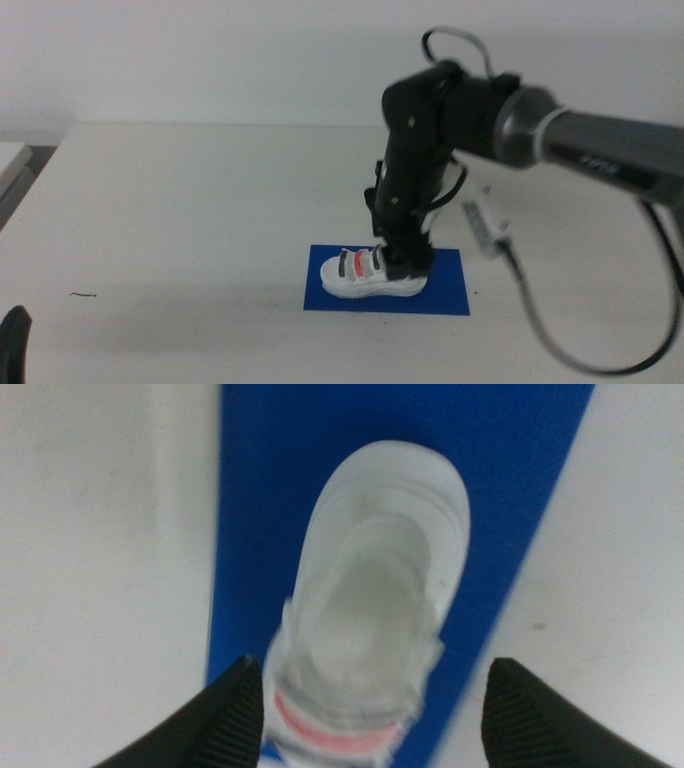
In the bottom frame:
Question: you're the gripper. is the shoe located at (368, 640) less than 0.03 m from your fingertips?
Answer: no

